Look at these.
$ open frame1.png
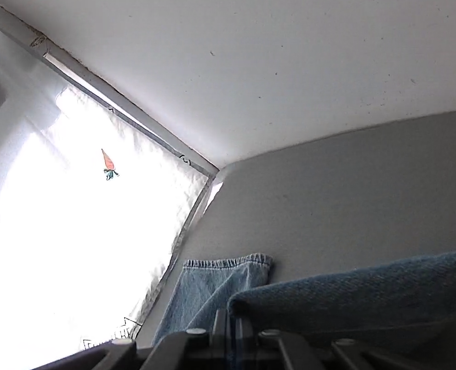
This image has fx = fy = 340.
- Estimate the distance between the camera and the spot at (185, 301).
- 50.7 centimetres
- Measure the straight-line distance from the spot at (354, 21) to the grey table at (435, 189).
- 19.2 centimetres
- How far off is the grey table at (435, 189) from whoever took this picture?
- 29.2 centimetres
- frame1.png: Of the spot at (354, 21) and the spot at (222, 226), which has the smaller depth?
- the spot at (354, 21)
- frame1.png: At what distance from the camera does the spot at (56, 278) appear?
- 49.1 centimetres
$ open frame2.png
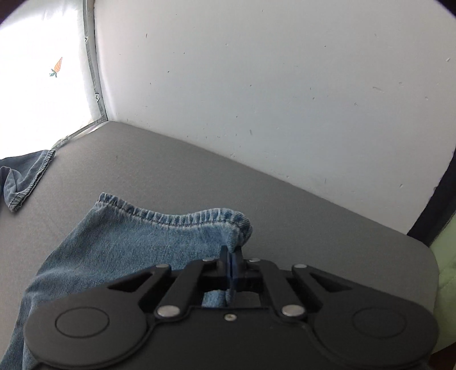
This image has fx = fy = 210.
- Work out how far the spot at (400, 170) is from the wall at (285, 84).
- 16.2 centimetres
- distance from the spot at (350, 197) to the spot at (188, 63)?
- 29.3 centimetres
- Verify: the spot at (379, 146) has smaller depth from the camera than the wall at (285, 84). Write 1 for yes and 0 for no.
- 1
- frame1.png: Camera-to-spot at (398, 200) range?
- 32.1 centimetres
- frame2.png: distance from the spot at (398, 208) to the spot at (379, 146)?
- 8.6 centimetres
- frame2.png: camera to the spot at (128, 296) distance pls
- 5.8 centimetres
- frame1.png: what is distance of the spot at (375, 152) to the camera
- 39.4 centimetres
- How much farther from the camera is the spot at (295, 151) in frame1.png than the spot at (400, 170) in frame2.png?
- 36.3 centimetres
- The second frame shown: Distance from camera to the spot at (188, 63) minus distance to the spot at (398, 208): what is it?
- 5.9 centimetres
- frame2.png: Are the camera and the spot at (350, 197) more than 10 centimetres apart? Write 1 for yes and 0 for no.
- 1
